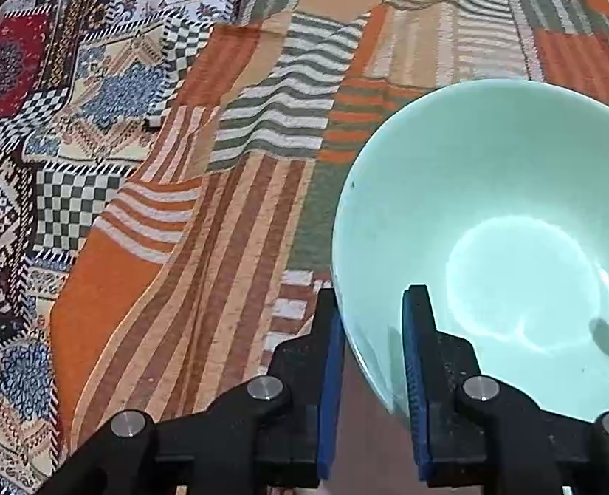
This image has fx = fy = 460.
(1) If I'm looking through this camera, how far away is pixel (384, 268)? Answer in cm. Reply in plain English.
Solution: Pixel (384, 268) lies at roughly 13.5 cm from the camera.
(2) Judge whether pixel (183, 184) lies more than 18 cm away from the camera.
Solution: yes
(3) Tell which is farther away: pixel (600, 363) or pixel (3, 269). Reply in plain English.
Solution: Measured from the camera, the farther of pixel (600, 363) and pixel (3, 269) is pixel (3, 269).
